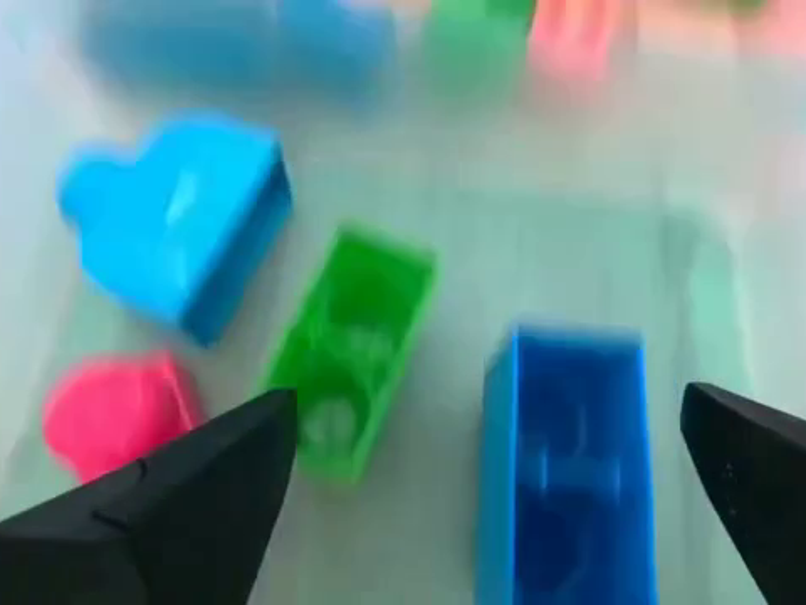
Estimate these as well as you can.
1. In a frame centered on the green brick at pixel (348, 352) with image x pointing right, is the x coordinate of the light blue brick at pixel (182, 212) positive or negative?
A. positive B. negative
B. negative
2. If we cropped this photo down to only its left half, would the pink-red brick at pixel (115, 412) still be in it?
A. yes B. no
A. yes
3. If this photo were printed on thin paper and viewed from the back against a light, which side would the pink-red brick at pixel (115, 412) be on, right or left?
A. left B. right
B. right
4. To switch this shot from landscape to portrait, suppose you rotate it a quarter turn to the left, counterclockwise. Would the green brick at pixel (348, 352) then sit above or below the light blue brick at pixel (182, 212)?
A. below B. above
B. above
